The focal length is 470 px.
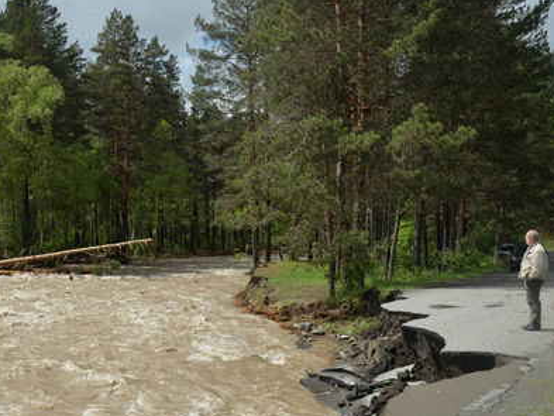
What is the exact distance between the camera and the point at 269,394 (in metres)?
8.96

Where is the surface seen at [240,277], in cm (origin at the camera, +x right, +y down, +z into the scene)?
(-232, 423, 2896)

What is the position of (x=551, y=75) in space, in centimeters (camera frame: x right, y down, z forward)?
(1565, -766, 2993)

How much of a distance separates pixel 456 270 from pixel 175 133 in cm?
3668

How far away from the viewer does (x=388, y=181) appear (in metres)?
17.0

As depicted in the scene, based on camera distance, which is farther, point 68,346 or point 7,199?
point 7,199

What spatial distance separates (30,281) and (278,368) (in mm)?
17037

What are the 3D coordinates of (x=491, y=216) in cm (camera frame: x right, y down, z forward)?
(1181, 48, 2850)

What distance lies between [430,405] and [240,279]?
22053 mm

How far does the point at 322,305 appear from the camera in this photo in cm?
1622

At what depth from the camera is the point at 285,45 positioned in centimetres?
1577

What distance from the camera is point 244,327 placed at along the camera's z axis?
1435cm

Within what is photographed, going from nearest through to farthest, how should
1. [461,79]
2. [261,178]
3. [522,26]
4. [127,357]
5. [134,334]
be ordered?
[127,357] < [134,334] < [261,178] < [461,79] < [522,26]

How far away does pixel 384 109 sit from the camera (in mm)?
17245

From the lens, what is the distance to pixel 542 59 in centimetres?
2878

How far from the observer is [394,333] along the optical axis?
36.6 feet

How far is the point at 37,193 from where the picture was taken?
3054cm

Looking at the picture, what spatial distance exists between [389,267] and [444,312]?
876 cm

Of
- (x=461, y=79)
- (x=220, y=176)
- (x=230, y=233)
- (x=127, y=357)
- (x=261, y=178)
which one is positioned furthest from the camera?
(x=230, y=233)

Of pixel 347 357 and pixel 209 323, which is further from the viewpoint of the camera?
pixel 209 323

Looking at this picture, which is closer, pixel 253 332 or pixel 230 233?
pixel 253 332

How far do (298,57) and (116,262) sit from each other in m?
19.1

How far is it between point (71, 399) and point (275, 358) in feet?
16.1
